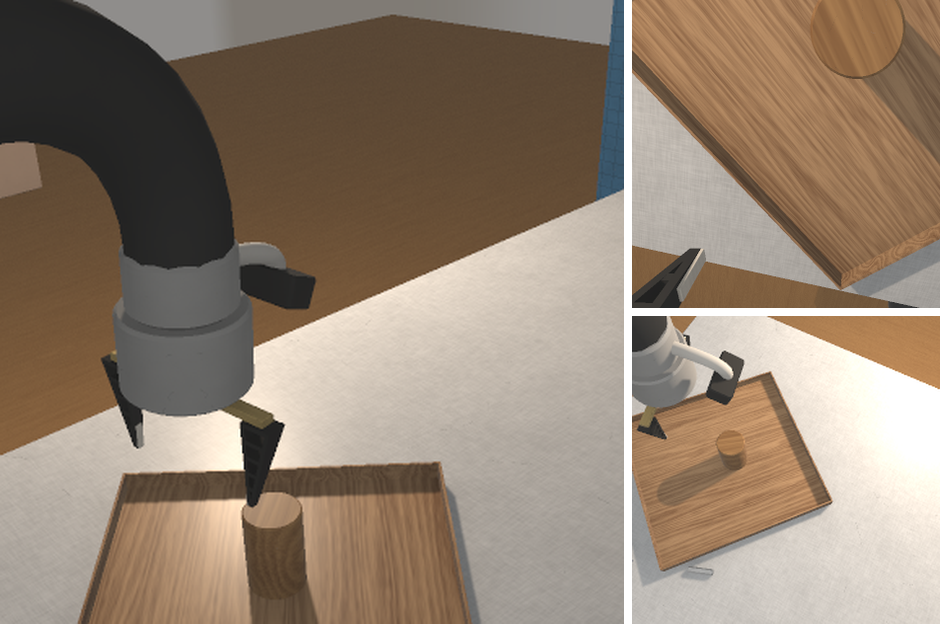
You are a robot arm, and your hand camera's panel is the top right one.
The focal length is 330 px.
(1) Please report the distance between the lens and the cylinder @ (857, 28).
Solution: 15.5 centimeters
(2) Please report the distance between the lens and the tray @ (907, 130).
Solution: 23.8 centimeters
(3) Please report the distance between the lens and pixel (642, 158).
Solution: 30.1 centimeters
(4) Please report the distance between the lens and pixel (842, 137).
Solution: 25.1 centimeters
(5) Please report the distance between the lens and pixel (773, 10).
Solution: 22.5 centimeters
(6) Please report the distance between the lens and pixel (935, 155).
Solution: 24.1 centimeters
